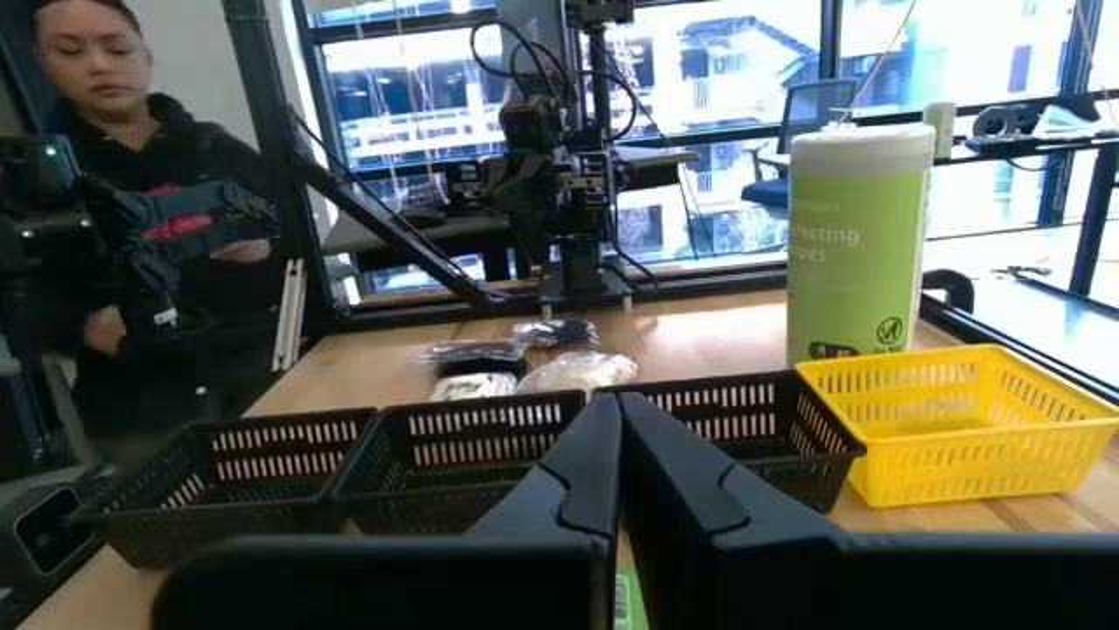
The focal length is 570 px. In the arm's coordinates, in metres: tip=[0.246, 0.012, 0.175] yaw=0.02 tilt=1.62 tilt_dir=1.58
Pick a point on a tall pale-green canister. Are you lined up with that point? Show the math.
Tall pale-green canister: pixel (861, 168)
Where the gripper would land if lowered straight down: below the picture
Offset right in the picture ~ 0.207 m
Offset up in the picture ~ 0.336 m
Picture right, in the arm's axes = (cos(yaw), sin(yaw)) = (cos(0.02), sin(0.02)) = (1.000, 0.020)
Picture up, in the arm's axes = (-sin(yaw), cos(yaw)) = (-0.020, 1.000)
Move = offset right * picture right + offset up * picture up = 0.207 * (1.000, 0.020) + 0.336 * (-0.020, 1.000) = (0.200, 0.340) m
Goal = tip + move = (0.246, 0.012) + (0.200, 0.340) = (0.446, 0.352) m
Distance to move = sqrt(0.200**2 + 0.340**2) = 0.394 m
Lined up (within 0.02 m)? 0.394 >= 0.02, so no
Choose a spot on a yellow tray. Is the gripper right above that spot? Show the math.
Yellow tray: pixel (992, 429)
Where the gripper would land if lowered straight down: below the picture
Offset right in the picture ~ 0.218 m
Offset up in the picture ~ 0.189 m
Picture right, in the arm's axes = (cos(yaw), sin(yaw)) = (cos(0.02), sin(0.02)) = (1.000, 0.020)
Picture up, in the arm's axes = (-sin(yaw), cos(yaw)) = (-0.020, 1.000)
Move = offset right * picture right + offset up * picture up = 0.218 * (1.000, 0.020) + 0.189 * (-0.020, 1.000) = (0.214, 0.193) m
Goal = tip + move = (0.246, 0.012) + (0.214, 0.193) = (0.460, 0.205) m
Distance to move = sqrt(0.214**2 + 0.193**2) = 0.288 m
Lined up (within 0.02 m)? 0.288 >= 0.02, so no
